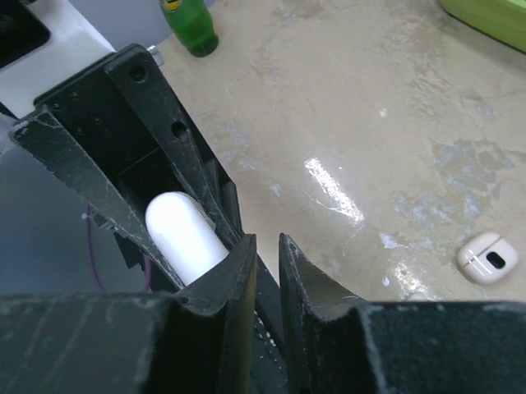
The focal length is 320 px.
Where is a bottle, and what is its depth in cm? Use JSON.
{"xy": [189, 16], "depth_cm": 49.9}
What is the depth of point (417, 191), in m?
0.396
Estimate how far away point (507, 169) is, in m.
0.377
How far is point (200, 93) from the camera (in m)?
0.545
